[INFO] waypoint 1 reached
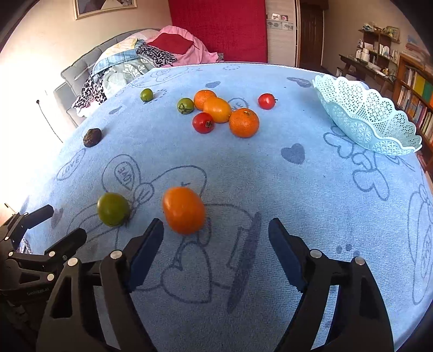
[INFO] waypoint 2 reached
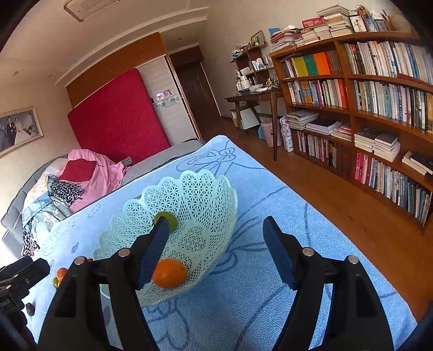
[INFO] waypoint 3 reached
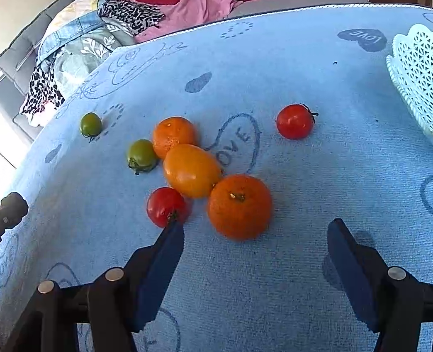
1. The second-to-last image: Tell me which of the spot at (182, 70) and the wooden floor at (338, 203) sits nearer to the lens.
the wooden floor at (338, 203)
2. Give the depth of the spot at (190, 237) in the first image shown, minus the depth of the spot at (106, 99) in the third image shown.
-0.215 m
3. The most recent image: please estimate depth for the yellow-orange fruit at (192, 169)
0.169 m
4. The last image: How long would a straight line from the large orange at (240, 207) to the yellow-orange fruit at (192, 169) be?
0.048 m
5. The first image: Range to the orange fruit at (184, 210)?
0.120 m
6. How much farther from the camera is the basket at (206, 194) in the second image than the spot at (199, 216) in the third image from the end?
0.121 m
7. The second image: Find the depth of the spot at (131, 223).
0.252 m
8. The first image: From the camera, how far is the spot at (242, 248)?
0.127 m
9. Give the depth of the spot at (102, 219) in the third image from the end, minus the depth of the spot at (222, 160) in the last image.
-0.069 m
